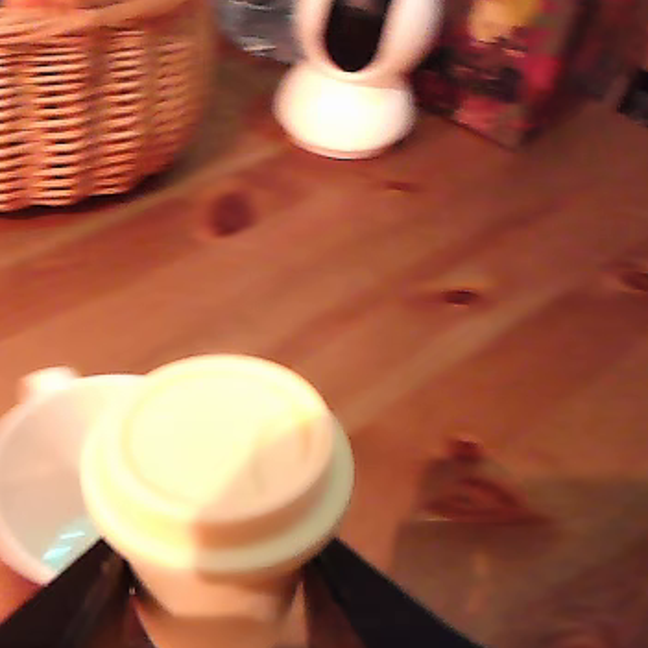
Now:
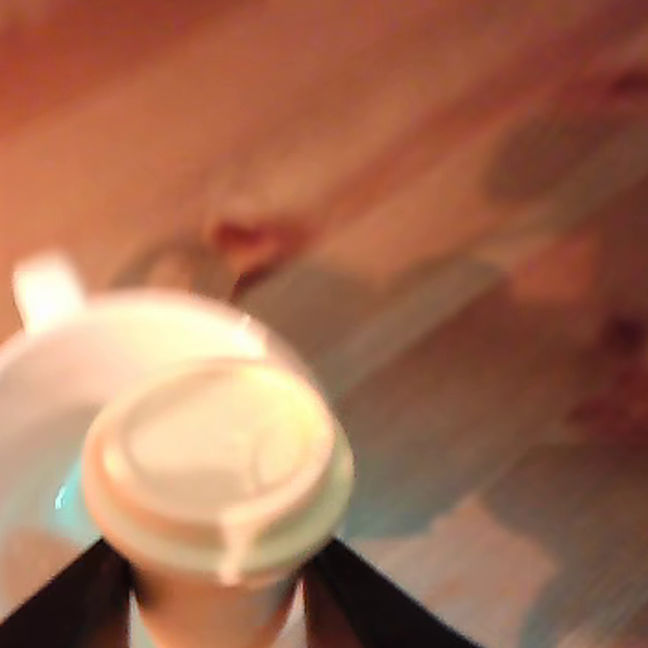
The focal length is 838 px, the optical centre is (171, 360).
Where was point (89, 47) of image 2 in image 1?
[74, 278]
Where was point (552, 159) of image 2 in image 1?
[404, 343]
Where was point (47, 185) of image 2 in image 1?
[42, 362]
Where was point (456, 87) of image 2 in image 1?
[334, 300]
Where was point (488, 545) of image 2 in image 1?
hidden
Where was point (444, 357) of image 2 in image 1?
hidden
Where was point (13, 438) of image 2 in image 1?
[20, 480]
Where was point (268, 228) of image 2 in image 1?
hidden
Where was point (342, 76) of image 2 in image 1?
[253, 294]
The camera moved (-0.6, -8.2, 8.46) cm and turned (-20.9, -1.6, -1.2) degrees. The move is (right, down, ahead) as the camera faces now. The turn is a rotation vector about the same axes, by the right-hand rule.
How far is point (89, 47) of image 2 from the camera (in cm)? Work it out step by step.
In image 1: (74, 278)
Lens distortion: small
Corrected for the turn = (74, 278) rotated by (20.9, 1.6, 1.2) degrees = (94, -59)
Disparity in y = -59 − 47 = -106 px
Pixels from centre = -59 − 360 = -419 px
Depth = (focal length × move down − pixels from centre × move ahead) ÷ disparity = (838 × (-8.2) − (-419) × 8.46) ÷ (-106) = (-6871.6 − (-3544.74)) ÷ (-106) = -3326.86 ÷ (-106) = 31.4 cm
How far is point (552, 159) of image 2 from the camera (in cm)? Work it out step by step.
In image 1: (404, 343)
Lens distortion: small
Corrected for the turn = (404, 343) rotated by (20.9, 1.6, 1.2) degrees = (453, 25)
Disparity in y = 25 − 159 = -134 px
Pixels from centre = 25 − 360 = -335 px
Depth = (focal length × move down − pixels from centre × move ahead) ÷ disparity = (838 × (-8.2) − (-335) × 8.46) ÷ (-134) = (-6871.6 − (-2834.1)) ÷ (-134) = -4037.5 ÷ (-134) = 30.1 cm
